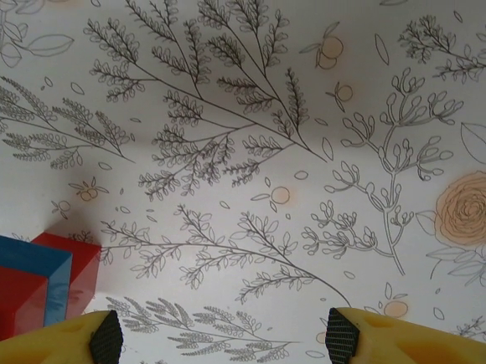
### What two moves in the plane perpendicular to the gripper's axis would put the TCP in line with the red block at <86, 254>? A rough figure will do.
left: 7 centimetres; down: 2 centimetres

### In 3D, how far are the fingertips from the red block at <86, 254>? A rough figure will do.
10 centimetres

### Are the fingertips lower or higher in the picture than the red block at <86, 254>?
lower

